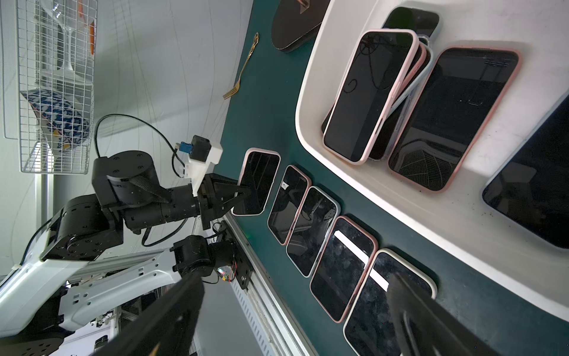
8cm forward along the gripper axis — would that still leave it short of the pink-rimmed phone @ 453,117? (Y/N)
Y.
Looking at the wrist camera feed, what's the up/down separation between the pink-rimmed phone @ 453,117 and the gripper's pointing line, in cm?
Target offset 4.0cm up.
Is the pink-rimmed phone @ 453,117 on the left or right of the gripper as seen in the photo?
Pretty sure it's right.
